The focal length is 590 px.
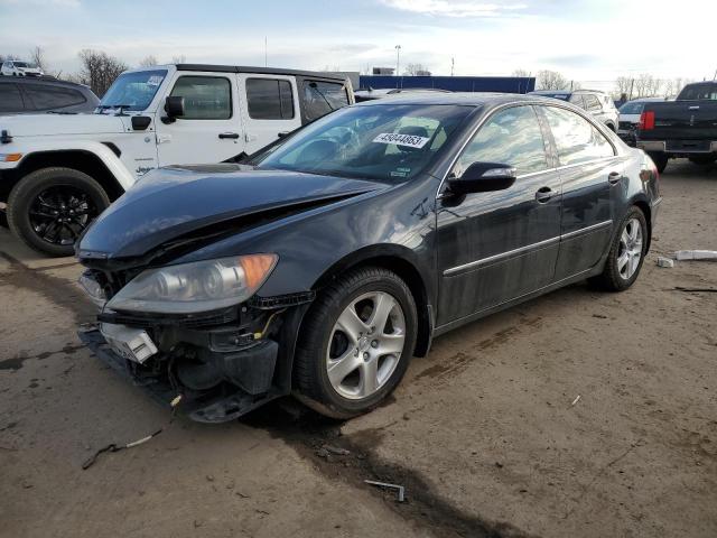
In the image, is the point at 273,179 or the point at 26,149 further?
the point at 26,149

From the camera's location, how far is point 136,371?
272 cm

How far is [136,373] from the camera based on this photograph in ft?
8.93

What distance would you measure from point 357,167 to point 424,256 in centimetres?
72

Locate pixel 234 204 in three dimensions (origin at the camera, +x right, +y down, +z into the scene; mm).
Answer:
(-591, -307, 2816)

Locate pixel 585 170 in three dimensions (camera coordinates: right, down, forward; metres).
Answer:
(1.60, -0.69, 4.17)

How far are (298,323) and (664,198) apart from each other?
30.1 ft

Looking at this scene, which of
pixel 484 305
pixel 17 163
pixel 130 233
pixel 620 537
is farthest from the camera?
pixel 17 163

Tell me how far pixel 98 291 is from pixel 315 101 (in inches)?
209

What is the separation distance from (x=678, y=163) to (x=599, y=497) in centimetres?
1532

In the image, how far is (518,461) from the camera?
2627mm

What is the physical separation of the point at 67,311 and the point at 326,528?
316 centimetres

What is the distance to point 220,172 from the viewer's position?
3486 millimetres

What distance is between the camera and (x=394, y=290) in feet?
9.63

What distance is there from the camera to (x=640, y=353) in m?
3.76

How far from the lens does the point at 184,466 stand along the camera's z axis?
2578 millimetres

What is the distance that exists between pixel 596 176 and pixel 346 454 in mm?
2819

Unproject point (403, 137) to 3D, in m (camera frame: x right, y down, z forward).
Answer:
(0.27, -0.78, 3.49)

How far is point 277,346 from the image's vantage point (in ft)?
8.30

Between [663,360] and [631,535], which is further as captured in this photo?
[663,360]

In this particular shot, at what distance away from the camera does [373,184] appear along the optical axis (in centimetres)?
313

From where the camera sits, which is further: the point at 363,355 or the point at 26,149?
the point at 26,149

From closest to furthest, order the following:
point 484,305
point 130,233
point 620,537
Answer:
point 620,537 < point 130,233 < point 484,305
